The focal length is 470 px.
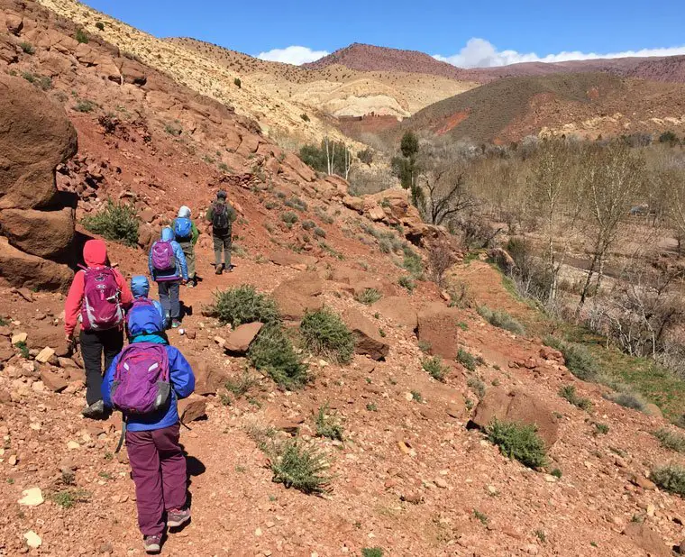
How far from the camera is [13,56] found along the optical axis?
43.3ft

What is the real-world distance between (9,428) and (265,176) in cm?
1424

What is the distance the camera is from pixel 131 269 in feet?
28.1

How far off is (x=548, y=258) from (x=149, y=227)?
2374 cm

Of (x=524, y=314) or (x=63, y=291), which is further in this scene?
(x=524, y=314)

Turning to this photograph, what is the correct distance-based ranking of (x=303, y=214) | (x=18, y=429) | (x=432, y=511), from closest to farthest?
(x=18, y=429), (x=432, y=511), (x=303, y=214)

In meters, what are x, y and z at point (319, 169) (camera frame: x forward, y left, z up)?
(30.89, 1.51, 7.13)

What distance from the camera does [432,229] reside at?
23859 mm

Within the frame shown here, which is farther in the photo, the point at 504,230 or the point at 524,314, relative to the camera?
the point at 504,230

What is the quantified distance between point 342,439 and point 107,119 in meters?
11.4

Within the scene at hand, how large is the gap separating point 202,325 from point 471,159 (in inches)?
2146

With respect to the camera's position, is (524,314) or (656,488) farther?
(524,314)

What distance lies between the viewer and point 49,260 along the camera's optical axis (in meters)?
6.24

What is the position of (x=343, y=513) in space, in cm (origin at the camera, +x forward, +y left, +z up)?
(445, -1, -222)

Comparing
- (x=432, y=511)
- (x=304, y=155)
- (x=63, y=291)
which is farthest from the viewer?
(x=304, y=155)

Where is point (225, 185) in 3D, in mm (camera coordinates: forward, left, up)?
(14695, 3646, 2914)

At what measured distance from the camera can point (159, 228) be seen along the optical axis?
10703 millimetres

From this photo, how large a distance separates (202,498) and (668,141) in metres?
71.1

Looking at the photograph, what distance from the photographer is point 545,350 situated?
11266 mm

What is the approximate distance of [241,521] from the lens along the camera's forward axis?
3895mm

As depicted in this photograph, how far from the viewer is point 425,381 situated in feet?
26.2

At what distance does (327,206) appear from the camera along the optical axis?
62.0 ft

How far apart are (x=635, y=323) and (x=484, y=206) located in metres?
23.1
